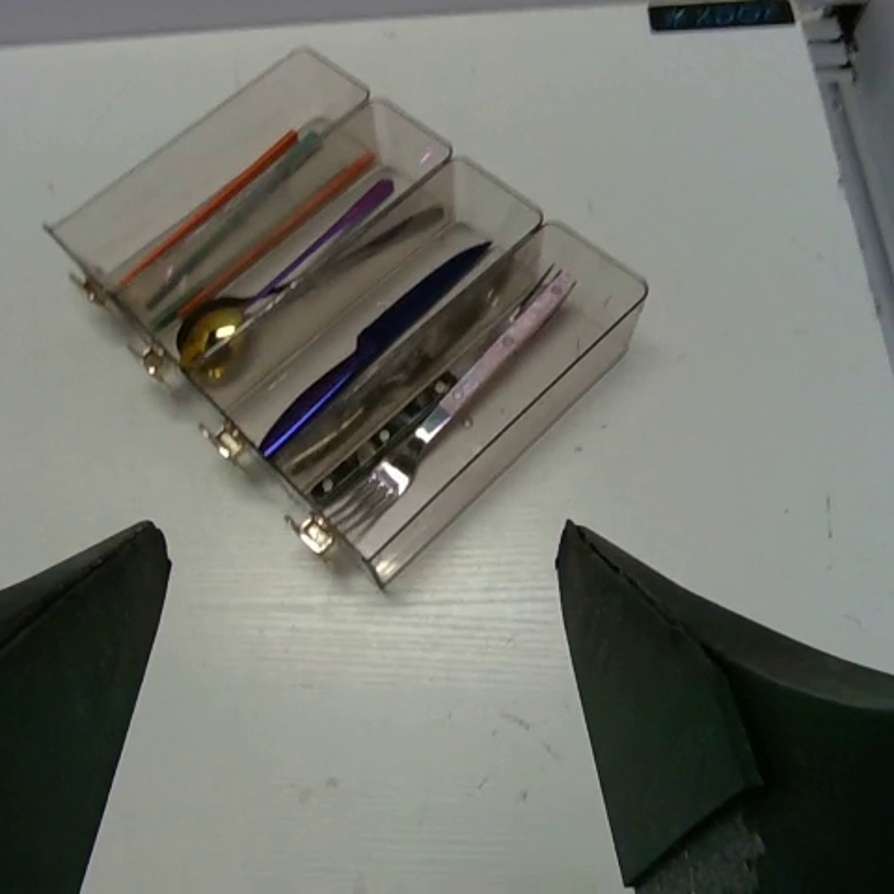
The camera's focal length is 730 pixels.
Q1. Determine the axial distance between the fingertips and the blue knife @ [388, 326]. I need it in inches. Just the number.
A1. 12

